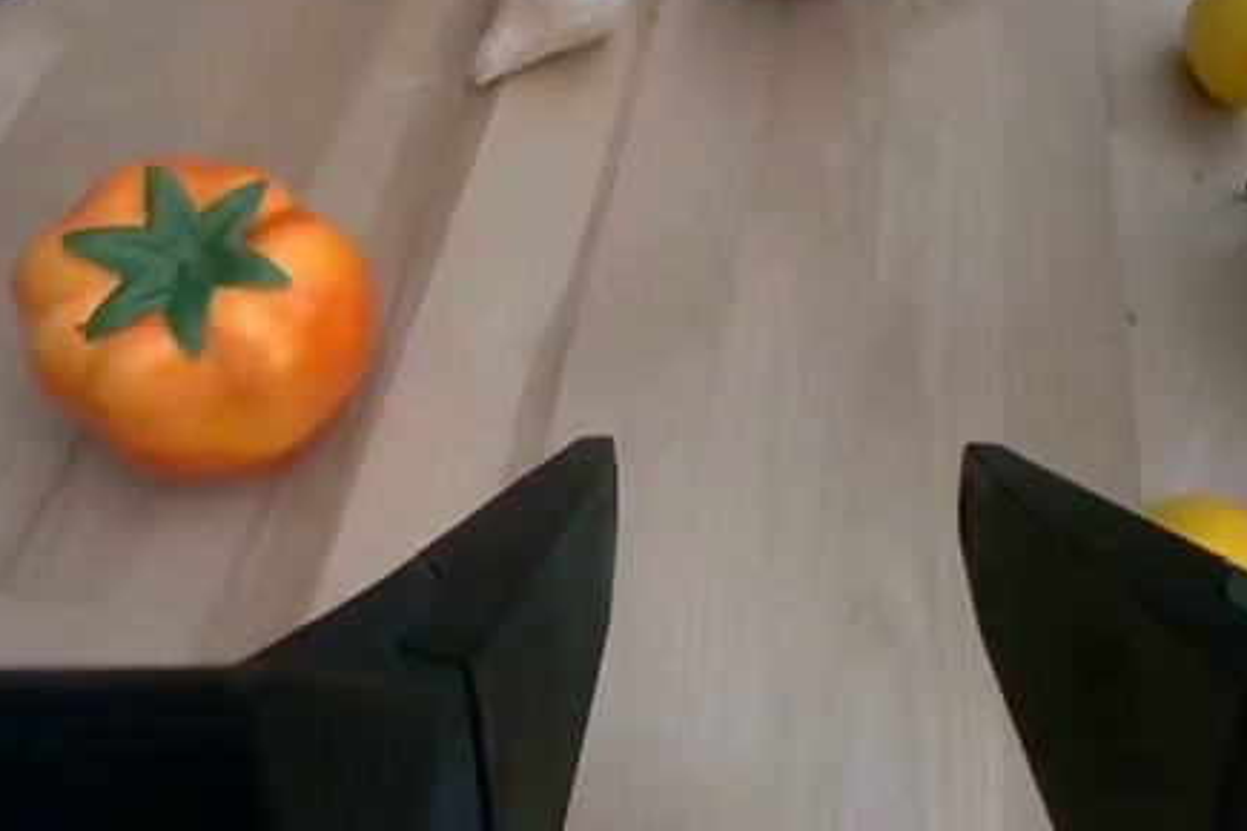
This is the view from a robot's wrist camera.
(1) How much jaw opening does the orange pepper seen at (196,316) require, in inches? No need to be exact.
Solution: 3
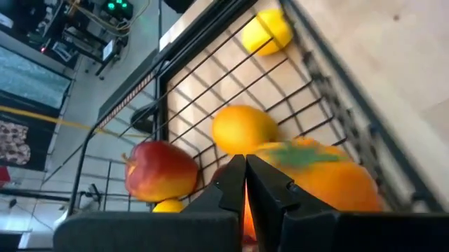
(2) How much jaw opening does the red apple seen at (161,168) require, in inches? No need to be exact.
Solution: 3
